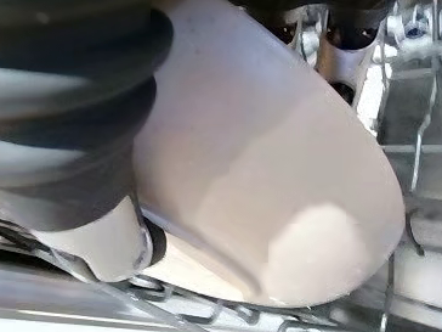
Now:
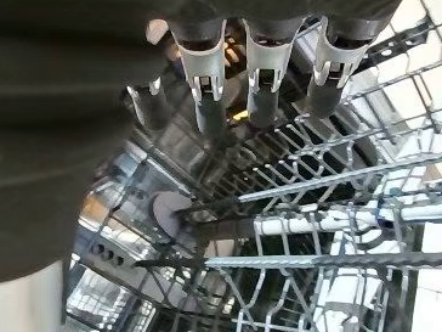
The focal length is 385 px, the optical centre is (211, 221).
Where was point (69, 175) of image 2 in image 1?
on the gripper
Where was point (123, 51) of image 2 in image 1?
on the gripper
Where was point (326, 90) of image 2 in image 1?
moved
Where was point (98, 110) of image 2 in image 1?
on the gripper
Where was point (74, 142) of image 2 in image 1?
on the gripper
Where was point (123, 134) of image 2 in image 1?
on the gripper
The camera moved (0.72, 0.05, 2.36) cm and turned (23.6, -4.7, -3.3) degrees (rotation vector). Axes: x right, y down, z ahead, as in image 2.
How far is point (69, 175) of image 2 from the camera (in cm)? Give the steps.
Same point in image 1: it moves with the camera, so can't triangulate
Estimated depth ≈ 5.8 cm
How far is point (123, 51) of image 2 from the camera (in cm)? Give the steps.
Same point in image 1: it moves with the camera, so can't triangulate
Estimated depth ≈ 5.7 cm
